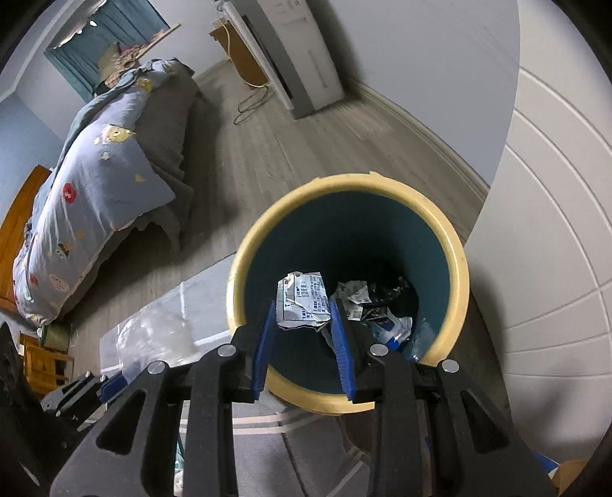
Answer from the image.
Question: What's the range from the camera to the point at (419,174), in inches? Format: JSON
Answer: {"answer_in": 20.9}

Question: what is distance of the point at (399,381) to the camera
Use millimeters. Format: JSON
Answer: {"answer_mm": 61}

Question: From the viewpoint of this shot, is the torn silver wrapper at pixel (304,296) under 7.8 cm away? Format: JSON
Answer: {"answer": false}

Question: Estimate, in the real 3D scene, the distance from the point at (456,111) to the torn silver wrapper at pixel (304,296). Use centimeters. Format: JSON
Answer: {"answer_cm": 48.7}

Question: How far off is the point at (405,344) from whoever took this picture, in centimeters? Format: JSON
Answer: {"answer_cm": 36.2}

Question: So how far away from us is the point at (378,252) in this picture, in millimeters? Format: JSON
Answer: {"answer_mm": 380}

